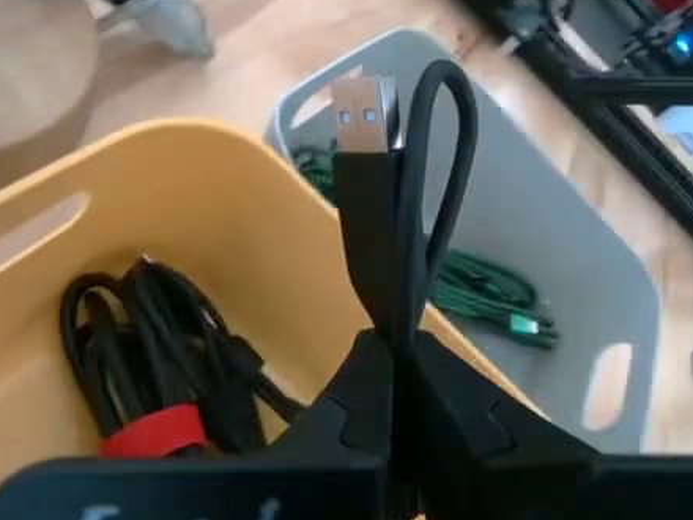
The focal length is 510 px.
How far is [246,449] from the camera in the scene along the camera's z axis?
174 mm

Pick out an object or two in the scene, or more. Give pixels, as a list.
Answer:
- folded black USB cable [396,186]

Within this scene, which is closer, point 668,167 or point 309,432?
point 309,432

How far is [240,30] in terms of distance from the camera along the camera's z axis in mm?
316

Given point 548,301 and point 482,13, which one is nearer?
point 548,301

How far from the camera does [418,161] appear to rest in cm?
9.0

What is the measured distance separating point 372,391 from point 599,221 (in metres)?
0.235

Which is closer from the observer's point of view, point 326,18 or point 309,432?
point 309,432

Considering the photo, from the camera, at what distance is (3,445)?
15.6cm

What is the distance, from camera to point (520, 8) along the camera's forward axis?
50.1 centimetres

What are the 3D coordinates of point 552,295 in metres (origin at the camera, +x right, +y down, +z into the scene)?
(0.122, 0.021, 0.299)

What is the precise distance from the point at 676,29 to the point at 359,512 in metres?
4.532

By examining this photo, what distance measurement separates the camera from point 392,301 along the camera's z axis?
96 mm

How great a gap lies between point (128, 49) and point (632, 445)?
29.7 cm

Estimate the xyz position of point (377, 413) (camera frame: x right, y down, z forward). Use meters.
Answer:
(0.004, 0.021, 0.069)

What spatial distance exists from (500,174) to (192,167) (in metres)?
0.175

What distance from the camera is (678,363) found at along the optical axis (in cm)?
41.0

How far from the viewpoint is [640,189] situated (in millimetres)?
528
